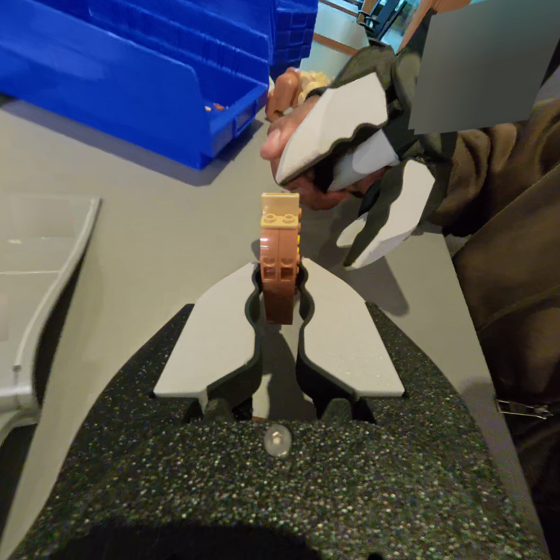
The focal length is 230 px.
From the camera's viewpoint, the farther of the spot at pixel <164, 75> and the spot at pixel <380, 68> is the spot at pixel <164, 75>.
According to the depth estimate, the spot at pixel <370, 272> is 26.1 cm from the camera.
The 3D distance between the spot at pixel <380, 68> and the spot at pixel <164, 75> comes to 18.6 cm.
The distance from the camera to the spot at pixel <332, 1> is 356.9 cm.
